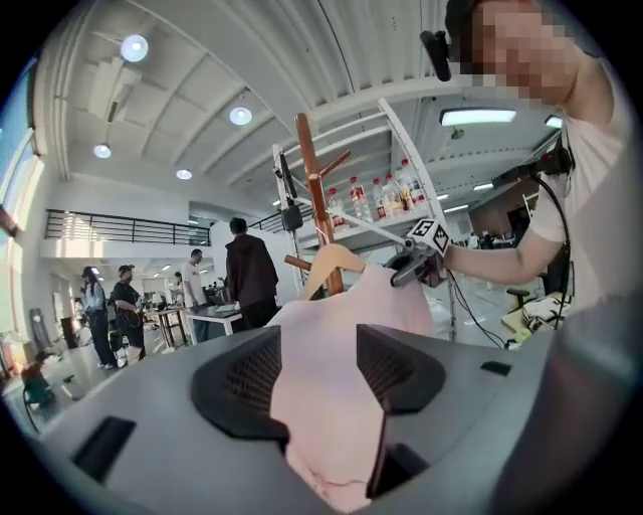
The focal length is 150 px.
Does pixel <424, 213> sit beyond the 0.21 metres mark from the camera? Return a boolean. True
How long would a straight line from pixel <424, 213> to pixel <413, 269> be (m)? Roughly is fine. About 0.32 metres, straight-line.
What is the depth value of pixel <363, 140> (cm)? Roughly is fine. It's 61 centimetres away.
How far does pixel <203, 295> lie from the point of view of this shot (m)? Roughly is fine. 2.28 metres, roughly.
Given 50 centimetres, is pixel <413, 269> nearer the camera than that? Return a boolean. True
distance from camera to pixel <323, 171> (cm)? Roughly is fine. Maybe 31 centimetres.
